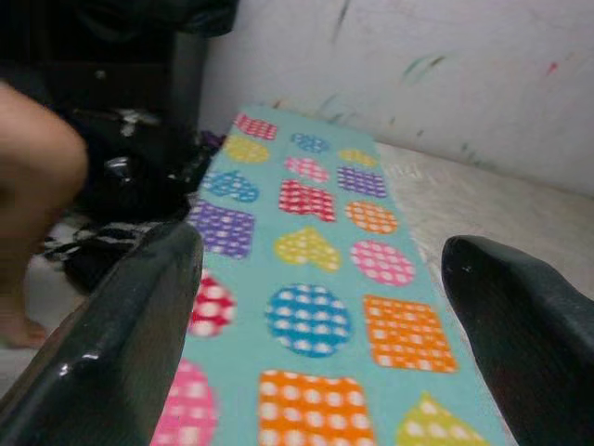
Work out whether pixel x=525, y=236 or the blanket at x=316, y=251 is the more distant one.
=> pixel x=525, y=236
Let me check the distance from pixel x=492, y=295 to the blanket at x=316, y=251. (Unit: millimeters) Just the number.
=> 615
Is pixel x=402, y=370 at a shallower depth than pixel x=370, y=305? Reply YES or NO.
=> YES.
